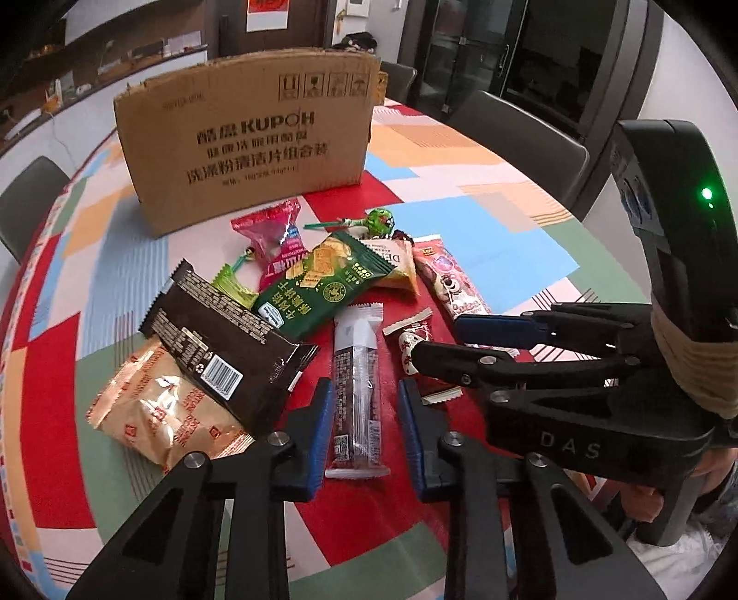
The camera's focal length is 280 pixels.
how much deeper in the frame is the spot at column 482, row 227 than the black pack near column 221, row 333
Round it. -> Approximately 13 cm.
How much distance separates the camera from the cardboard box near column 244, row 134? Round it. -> Approximately 18 cm.
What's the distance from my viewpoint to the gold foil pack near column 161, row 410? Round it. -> Approximately 10 cm.
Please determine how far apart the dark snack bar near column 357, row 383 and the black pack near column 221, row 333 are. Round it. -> Approximately 8 cm.
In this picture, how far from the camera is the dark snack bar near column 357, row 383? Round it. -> Approximately 15 cm.
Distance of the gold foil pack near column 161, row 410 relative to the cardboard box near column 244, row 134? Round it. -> Approximately 21 cm.
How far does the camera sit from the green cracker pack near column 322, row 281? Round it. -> Approximately 17 cm.
